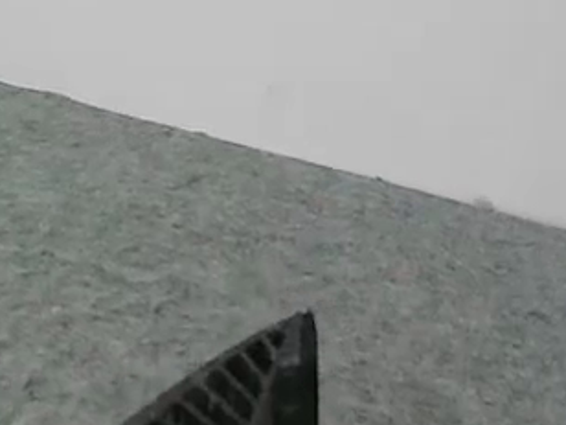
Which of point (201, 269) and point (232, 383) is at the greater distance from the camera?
point (201, 269)
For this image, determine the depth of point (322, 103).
56.8 cm
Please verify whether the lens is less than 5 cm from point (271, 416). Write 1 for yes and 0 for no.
0
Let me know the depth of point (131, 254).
47.4 cm
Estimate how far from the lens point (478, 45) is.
51.0 cm
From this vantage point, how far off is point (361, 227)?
51.7 cm
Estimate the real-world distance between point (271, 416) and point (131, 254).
36.9 cm
